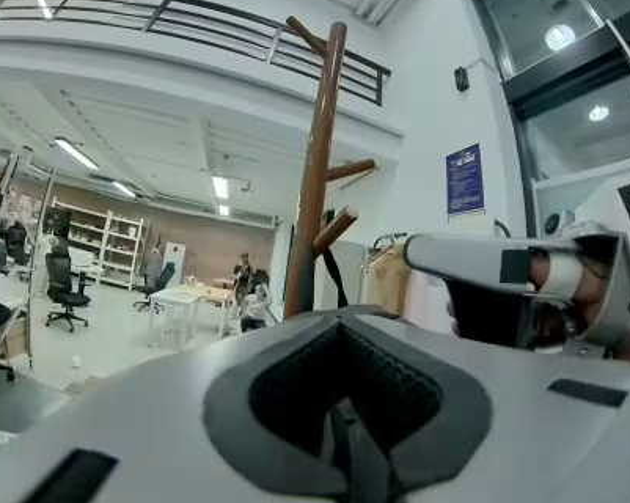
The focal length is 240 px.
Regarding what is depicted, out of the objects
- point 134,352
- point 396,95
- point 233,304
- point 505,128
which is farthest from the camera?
point 233,304

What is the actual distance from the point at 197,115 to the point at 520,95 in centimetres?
270.1

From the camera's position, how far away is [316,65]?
2.070 m

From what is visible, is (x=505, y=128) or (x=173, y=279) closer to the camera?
(x=505, y=128)

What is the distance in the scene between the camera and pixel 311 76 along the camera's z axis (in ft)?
6.725

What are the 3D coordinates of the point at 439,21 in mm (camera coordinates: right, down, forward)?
(1266, -2318, 1519)

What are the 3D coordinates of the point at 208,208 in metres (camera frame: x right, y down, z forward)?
(-2.662, -0.999, 5.615)

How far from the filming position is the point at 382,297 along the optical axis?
135.0 cm

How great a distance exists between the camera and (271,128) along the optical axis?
6.173ft

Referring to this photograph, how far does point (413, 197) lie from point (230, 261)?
15.885ft

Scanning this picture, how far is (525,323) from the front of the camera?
12.6cm

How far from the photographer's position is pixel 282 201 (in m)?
4.851

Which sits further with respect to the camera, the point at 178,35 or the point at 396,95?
the point at 396,95

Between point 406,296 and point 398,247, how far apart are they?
0.304 m

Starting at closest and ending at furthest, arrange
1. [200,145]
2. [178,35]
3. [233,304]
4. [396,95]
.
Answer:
[178,35]
[396,95]
[200,145]
[233,304]

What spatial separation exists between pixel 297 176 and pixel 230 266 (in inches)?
124.60

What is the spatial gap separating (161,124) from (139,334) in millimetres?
3263

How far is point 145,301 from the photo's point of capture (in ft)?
15.680

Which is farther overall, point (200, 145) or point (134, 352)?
point (134, 352)

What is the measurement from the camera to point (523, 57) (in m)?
1.158

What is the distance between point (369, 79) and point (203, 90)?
192.3 cm

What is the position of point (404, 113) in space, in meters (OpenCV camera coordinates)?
(0.927, -1.405, 2.073)

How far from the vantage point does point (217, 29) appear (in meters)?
1.696
